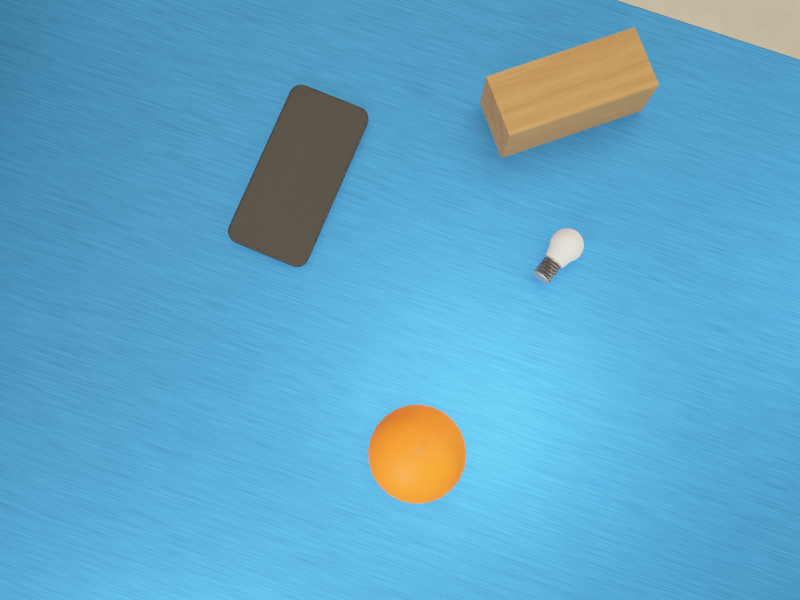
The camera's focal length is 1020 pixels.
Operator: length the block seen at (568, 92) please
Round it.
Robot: 14 cm
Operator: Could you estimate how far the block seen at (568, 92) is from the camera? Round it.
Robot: 80 cm
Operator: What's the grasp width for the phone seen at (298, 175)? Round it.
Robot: 7 cm
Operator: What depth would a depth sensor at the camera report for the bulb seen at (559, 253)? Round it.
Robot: 82 cm
